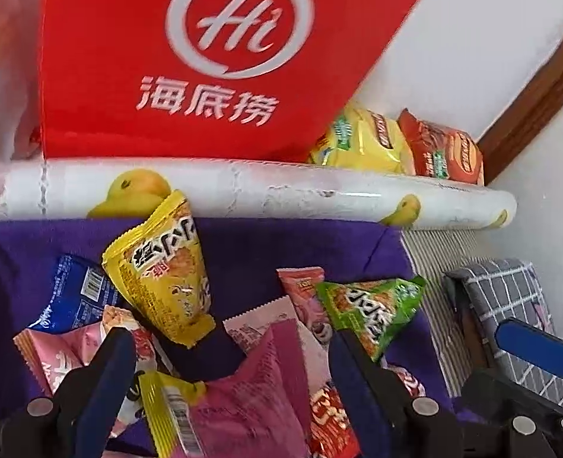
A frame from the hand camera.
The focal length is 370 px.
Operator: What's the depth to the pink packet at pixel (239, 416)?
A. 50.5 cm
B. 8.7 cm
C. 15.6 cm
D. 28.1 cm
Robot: C
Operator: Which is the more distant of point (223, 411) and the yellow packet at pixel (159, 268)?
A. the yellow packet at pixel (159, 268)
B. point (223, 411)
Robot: A
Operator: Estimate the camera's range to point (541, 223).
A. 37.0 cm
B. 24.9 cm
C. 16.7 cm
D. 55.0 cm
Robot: D
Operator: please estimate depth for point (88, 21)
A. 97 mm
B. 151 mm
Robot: B
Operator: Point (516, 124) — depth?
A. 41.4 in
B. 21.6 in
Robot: B
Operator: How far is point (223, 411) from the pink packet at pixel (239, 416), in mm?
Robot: 8 mm
